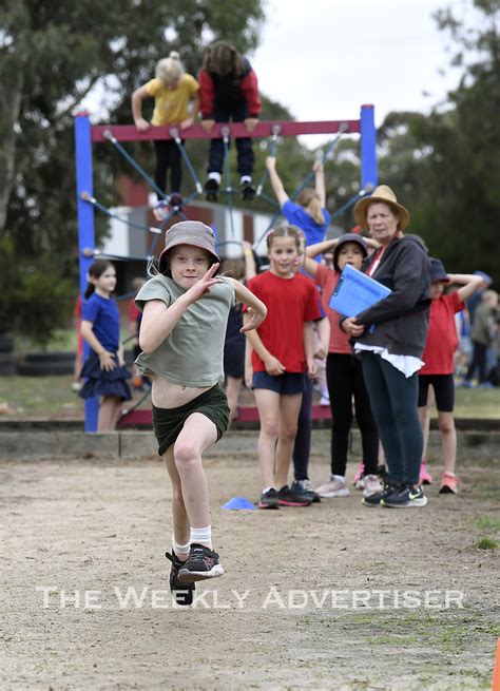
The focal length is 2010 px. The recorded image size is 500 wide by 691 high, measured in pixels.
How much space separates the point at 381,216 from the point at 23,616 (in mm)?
5267

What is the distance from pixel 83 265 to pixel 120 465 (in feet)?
8.60

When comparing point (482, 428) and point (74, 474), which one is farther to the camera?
point (482, 428)

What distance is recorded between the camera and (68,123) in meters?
46.7

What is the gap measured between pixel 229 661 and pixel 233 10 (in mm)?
41085

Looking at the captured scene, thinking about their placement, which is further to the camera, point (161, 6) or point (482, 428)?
point (161, 6)

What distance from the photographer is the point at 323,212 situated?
17035mm

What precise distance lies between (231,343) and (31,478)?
127 inches

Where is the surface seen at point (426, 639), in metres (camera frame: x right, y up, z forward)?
(0.63, -1.04, 7.12)

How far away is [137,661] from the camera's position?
22.1 ft

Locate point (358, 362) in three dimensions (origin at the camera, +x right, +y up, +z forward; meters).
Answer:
(0.73, -0.11, 13.56)

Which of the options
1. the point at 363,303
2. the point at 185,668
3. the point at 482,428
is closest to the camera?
the point at 185,668

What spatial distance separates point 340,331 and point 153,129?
541 centimetres

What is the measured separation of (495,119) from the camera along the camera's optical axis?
72.4 m

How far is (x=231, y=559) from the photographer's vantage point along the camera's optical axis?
9752 mm

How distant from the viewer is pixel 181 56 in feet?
153

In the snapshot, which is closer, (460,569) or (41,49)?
(460,569)

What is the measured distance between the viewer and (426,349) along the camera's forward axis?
1380 centimetres

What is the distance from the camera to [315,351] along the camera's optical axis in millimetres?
13657

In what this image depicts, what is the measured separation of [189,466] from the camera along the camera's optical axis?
8050 millimetres

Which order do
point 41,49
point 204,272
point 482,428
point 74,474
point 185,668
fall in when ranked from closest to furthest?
1. point 185,668
2. point 204,272
3. point 74,474
4. point 482,428
5. point 41,49

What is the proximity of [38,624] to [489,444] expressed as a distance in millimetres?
9634

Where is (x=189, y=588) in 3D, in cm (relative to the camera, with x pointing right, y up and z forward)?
(-25, -99, 822)
